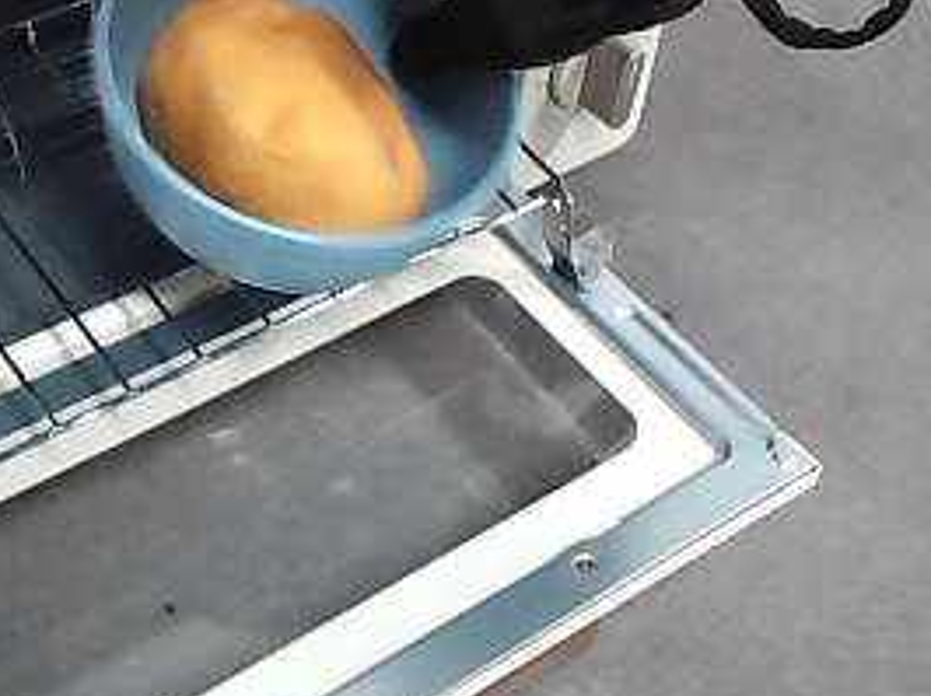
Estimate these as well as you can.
Q: Would rotating the camera to the left push the potato further from the centre of view?
A: no
Q: Looking at this photo directly, which side of the picture is the potato on, right or left?
A: left
